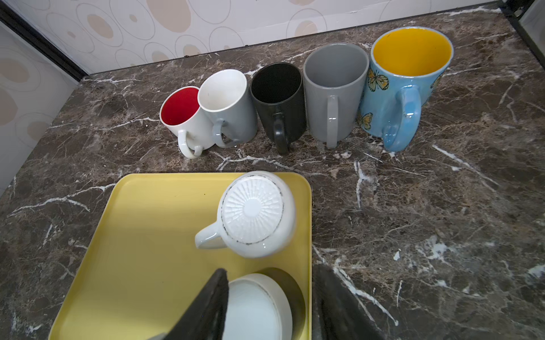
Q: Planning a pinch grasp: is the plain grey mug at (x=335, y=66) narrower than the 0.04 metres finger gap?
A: No.
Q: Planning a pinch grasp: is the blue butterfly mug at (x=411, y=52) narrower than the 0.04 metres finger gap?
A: No.
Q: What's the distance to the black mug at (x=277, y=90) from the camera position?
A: Roughly 0.32 metres.
